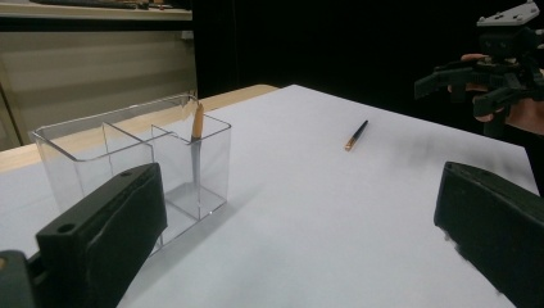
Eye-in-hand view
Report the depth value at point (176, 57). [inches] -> 70.4 in
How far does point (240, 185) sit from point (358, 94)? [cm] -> 115.4 cm
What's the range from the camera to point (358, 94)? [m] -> 1.333 m
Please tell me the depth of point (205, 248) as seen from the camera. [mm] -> 235 mm
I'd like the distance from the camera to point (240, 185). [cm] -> 32.0 cm
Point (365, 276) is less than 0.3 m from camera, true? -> yes
